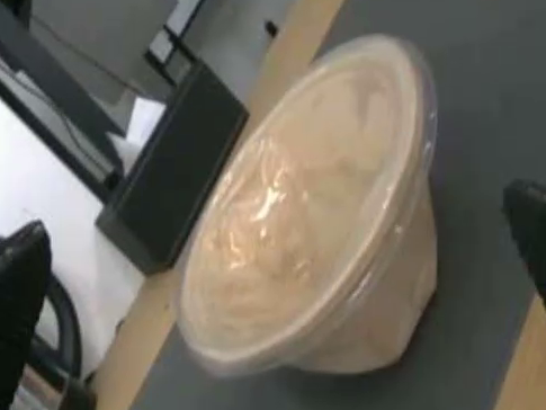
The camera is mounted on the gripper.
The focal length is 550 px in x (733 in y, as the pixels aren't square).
Along the camera's viewing axis, the tan paper bowl near column 307, row 221 is 328 millimeters out.
Relative to the camera, point column 530, row 204 sits at a depth of 114 millimeters.
In this photo, of point column 481, row 372 and point column 451, row 45, the one closer to the camera is point column 481, row 372.
The actual distance between point column 451, row 45 and the tan paper bowl near column 307, row 221 is close to 139 millimeters.
The distance from the camera to point column 221, row 310 is 288 millimeters.
The distance between the camera and point column 374, row 91 comes out to 278 millimeters.
Point column 99, row 77 sits 1962 millimeters from the camera.
In this image, the depth of point column 506, row 88 is roughly 297 millimeters.
